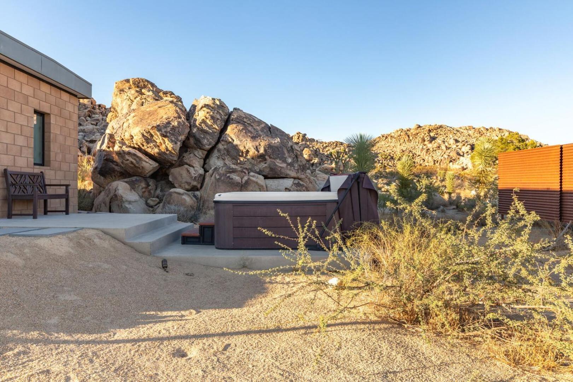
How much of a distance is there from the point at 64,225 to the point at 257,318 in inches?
144

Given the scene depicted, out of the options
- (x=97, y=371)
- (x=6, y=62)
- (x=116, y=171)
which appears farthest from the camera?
(x=116, y=171)

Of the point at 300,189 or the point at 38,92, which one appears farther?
the point at 300,189

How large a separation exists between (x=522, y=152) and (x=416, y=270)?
8.18m

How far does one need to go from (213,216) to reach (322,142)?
2611 cm

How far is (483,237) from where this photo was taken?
22.4 feet

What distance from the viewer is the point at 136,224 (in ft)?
16.4

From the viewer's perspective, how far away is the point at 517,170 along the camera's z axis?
877 cm

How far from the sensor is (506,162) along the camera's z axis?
9203mm

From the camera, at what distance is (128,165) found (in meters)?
9.53

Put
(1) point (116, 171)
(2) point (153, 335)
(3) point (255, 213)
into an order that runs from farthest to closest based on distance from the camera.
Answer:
(1) point (116, 171) → (3) point (255, 213) → (2) point (153, 335)

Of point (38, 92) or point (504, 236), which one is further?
point (38, 92)

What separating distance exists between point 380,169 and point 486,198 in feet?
47.8

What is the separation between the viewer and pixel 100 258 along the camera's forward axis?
386 centimetres

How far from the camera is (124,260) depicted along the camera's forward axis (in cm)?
401

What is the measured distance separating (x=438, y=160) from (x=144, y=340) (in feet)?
107

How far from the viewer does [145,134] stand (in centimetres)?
949

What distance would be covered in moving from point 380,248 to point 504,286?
1.03 metres

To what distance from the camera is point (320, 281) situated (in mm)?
2574

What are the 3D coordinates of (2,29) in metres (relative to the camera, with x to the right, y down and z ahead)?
(-4.66, -2.64, 5.52)

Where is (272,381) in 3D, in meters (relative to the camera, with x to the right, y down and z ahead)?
(-0.08, 1.04, 1.84)

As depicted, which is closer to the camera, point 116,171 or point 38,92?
point 38,92

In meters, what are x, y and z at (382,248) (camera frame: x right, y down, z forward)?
(0.91, 0.54, 3.18)
